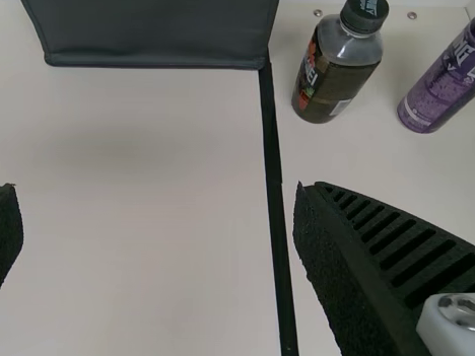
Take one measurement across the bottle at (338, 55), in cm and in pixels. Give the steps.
Actual size ~ 7.1 cm
Edge pixels: (310, 43), (373, 70)
Size in the image = sqrt((373 - 310)**2 + (70 - 43)**2) = 69 px
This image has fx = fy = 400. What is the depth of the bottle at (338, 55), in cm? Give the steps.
Distance = focal length * actual size / size in the image = 400 * 7.1 / 69 = 41.2 cm
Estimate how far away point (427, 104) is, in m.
0.469
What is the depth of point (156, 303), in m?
0.414
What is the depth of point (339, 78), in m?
0.422
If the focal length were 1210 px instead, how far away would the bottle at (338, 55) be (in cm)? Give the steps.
Distance = focal length * actual size / size in the image = 1210 * 7.1 / 69 = 124.5 cm
